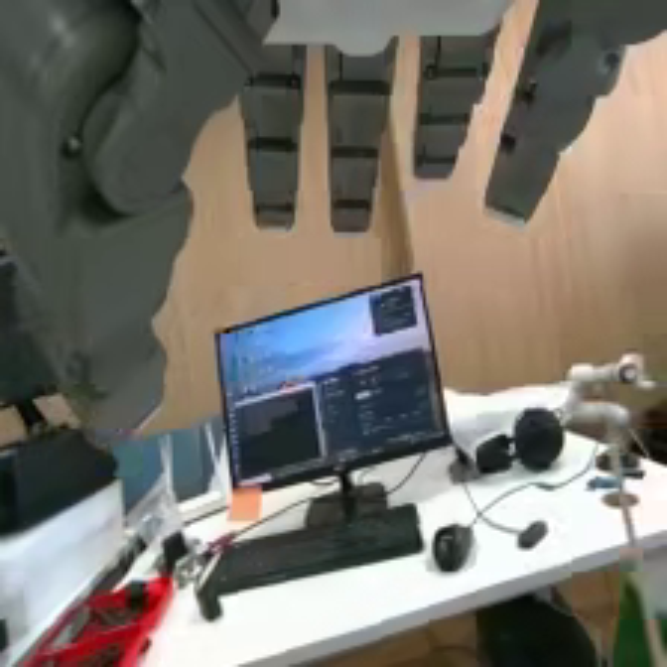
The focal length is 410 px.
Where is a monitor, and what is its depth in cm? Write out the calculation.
Pixel: (349, 382)
Endpoints: (223, 406), (436, 363)
Size in pixels = √((436 − 223)² + (406 − 363)²) = 217 px
True size ≈ 53.0 cm
Depth = focal length × true size ÷ size in pixels = 410 × 53.0 ÷ 217 = 100.1 cm
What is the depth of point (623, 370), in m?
2.368
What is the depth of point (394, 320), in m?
0.996
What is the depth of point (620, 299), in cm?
269.7
